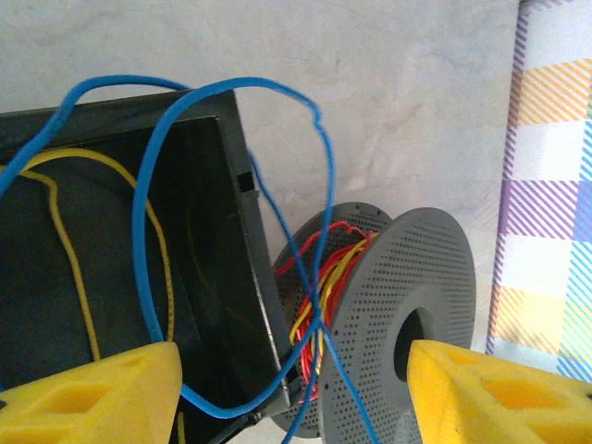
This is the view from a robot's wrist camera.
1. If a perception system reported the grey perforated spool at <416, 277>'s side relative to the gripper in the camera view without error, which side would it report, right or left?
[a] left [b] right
b
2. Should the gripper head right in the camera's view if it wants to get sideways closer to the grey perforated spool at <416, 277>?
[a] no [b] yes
b
